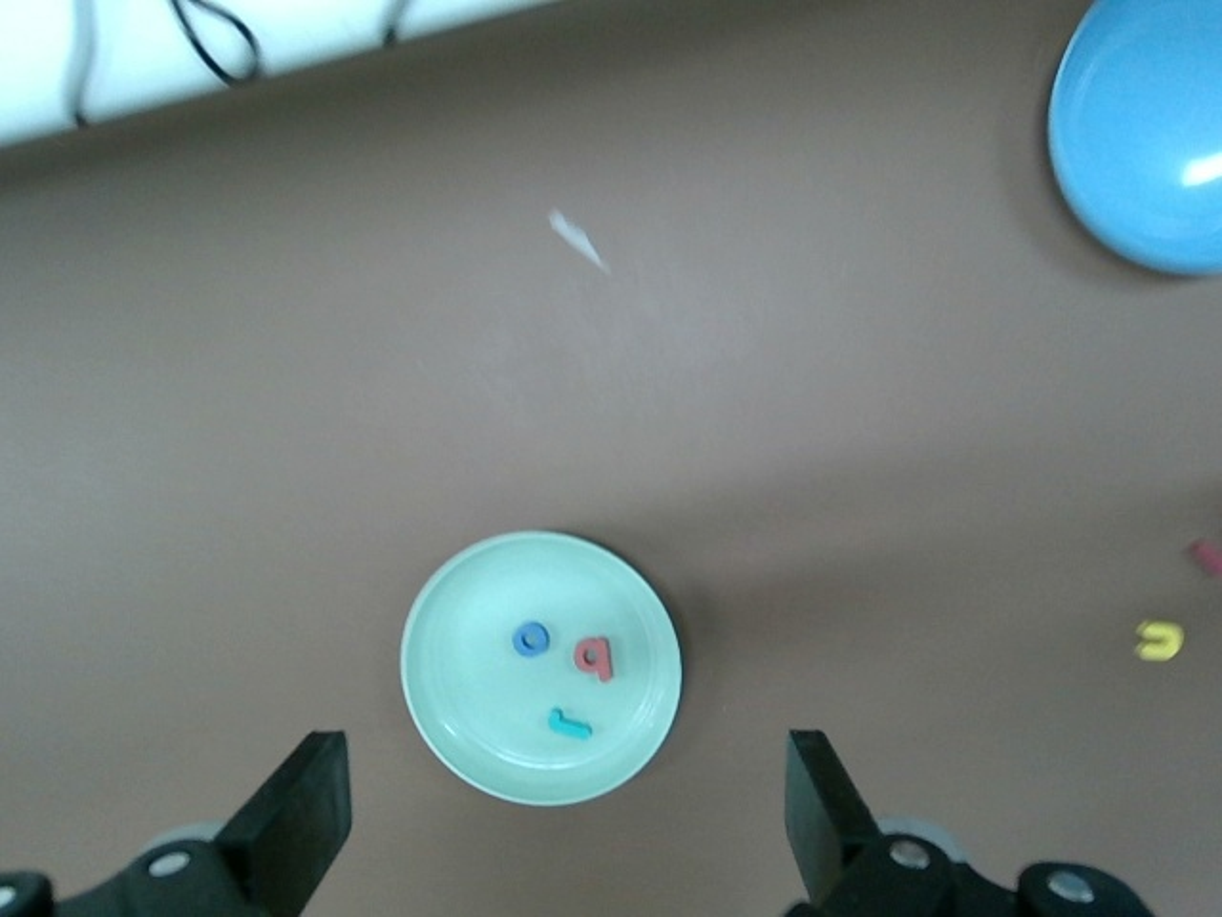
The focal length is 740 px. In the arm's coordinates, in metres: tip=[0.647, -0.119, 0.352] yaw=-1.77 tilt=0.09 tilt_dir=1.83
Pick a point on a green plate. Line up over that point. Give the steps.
Green plate: pixel (468, 667)
Spot straight below the gripper: (642, 489)
Gap right in the picture ≈ -0.127 m
Gap up in the picture ≈ -0.127 m
Picture right, in the arm's axes = (cos(yaw), sin(yaw)) = (cos(-1.77), sin(-1.77)) = (-0.198, -0.980)
Picture up, in the arm's axes = (-sin(yaw), cos(yaw)) = (0.980, -0.198)
Move = gap right · picture right + gap up · picture up = -0.127 · (-0.198, -0.980) + (-0.127) · (0.980, -0.198) = (-0.099, 0.150) m
New position = tip + move = (0.647, -0.119) + (-0.099, 0.150) = (0.548, 0.031) m
Distance to move = √((-0.099)² + 0.150²) = 0.180 m
Already lined up (within 0.02 m)? 0.180 ≥ 0.02, so no
